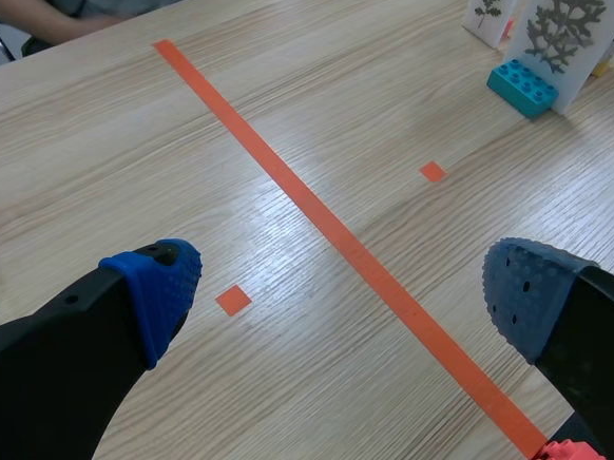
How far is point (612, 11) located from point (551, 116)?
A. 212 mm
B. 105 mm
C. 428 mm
B. 105 mm

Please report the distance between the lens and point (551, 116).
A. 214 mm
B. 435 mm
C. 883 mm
B. 435 mm

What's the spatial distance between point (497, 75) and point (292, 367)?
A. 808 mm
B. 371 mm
B. 371 mm

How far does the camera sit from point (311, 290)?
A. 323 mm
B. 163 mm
A. 323 mm

